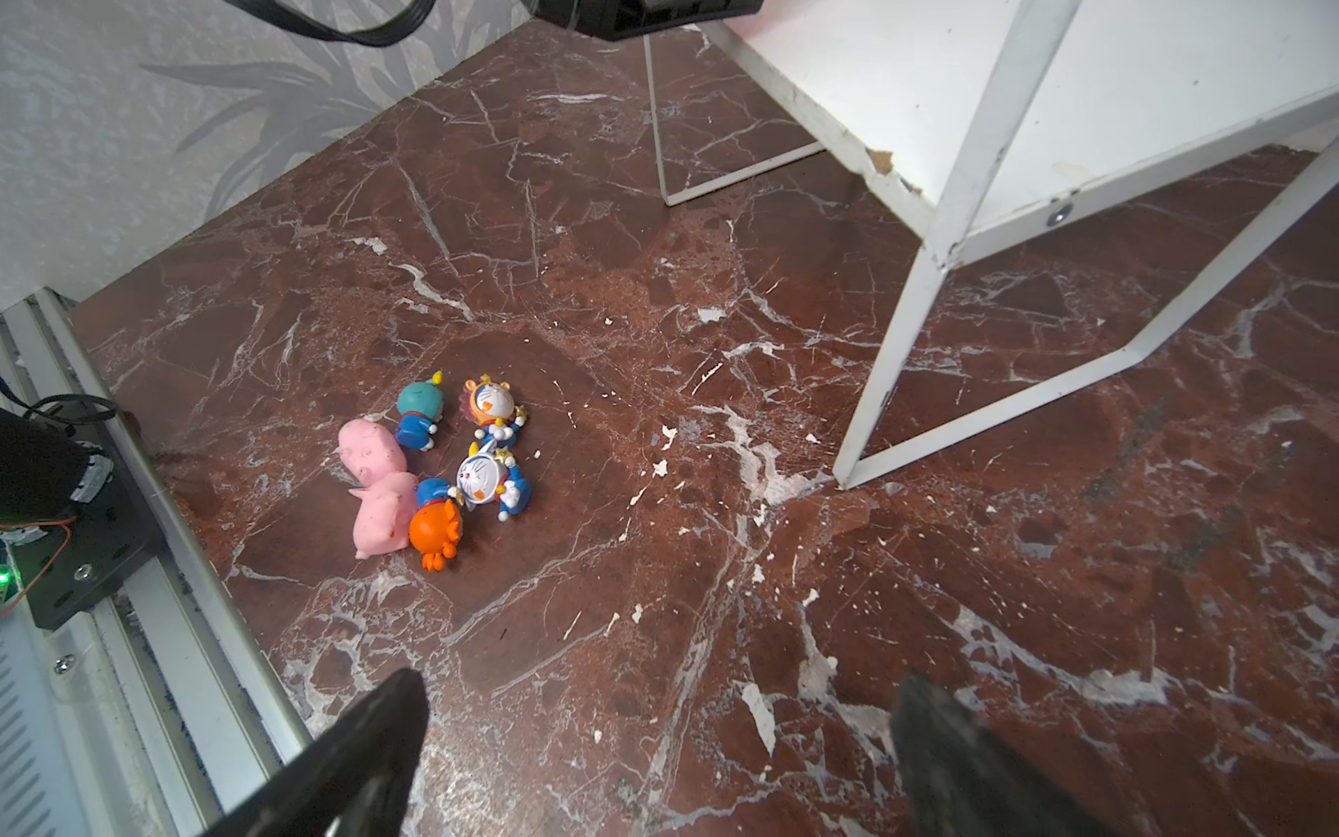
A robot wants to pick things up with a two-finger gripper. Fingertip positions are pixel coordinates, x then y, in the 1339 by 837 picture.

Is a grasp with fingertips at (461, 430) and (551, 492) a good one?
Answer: Yes

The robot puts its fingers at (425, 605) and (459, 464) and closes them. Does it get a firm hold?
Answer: Yes

